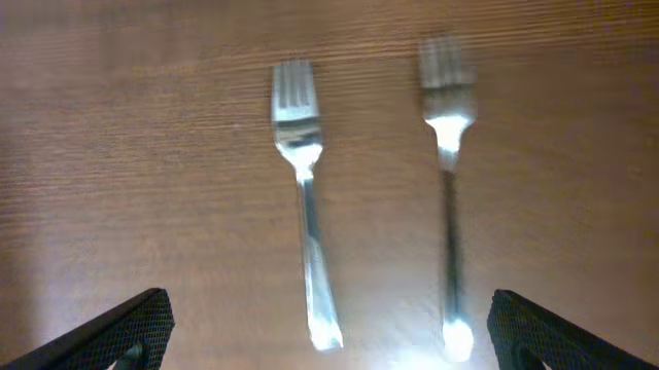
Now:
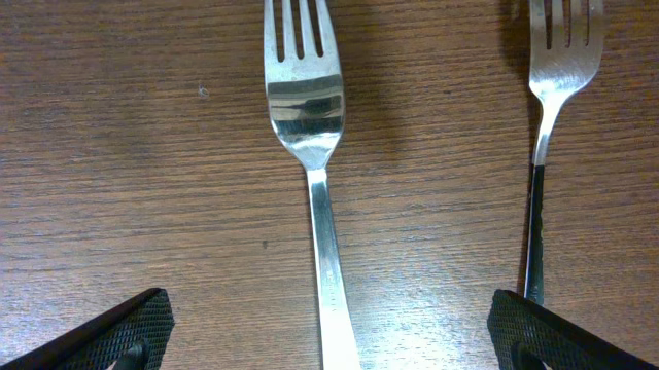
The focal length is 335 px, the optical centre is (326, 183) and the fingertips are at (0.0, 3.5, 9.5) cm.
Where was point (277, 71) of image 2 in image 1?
[280, 114]
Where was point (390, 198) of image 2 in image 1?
[353, 193]
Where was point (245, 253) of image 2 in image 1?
[259, 227]
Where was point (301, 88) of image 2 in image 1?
[295, 123]
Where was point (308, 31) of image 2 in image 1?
[299, 91]
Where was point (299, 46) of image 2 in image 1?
[294, 100]
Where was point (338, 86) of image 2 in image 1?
[317, 121]
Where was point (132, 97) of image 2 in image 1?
[194, 129]
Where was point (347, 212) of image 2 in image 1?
[325, 201]
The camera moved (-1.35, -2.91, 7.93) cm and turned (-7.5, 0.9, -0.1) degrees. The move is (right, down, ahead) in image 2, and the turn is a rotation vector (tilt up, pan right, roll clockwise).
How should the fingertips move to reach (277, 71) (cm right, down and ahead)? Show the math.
Same point in image 1: (280, 114)
Lens distortion: small
Without the rotation = (280, 114) rotated by (7.5, -0.9, 0.1) degrees = (273, 66)
Disparity in y = 66 - 71 = -5 px, too small to triangulate
Depth ~ 11.5 cm
Right of the camera = (x - centre x) * depth / focal length = (277 - 326) * 11.5 / 335 = -1.7 cm
Down from the camera = (y - centre y) * depth / focal length = (71 - 183) * 11.5 / 335 = -3.8 cm
Offset = (right, down, depth) - fingertips = (-1.7, -3.8, 11.5) - (0.0, 3.5, 9.5) = (-1.7, -7.3, 2.0) cm
Between the fingers? no
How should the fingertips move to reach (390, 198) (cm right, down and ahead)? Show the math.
Same point in image 1: (353, 193)
Lens distortion: small
Without the rotation = (353, 193) rotated by (7.5, -0.9, 0.1) degrees = (348, 149)
Disparity in y = 149 - 198 = -49 px
Pixels from centre = 149 - 183 = -34 px
Depth = (focal length * move down - pixels from centre * move ahead) / disparity = (335 * (-2.91) - (-34) * 7.93) / (-49) = (-974.85 - (-269.62)) / (-49) = -705.23 / (-49) = 14.4 cm
Right of the camera = (x - centre x) * depth / focal length = (390 - 326) * 14.4 / 335 = 2.8 cm
Down from the camera = (y - centre y) * depth / focal length = (198 - 183) * 14.4 / 335 = 0.6 cm
Offset = (right, down, depth) - fingertips = (2.8, 0.6, 14.4) - (0.0, 3.5, 9.5) = (2.8, -2.9, 4.9) cm
Between the fingers? no
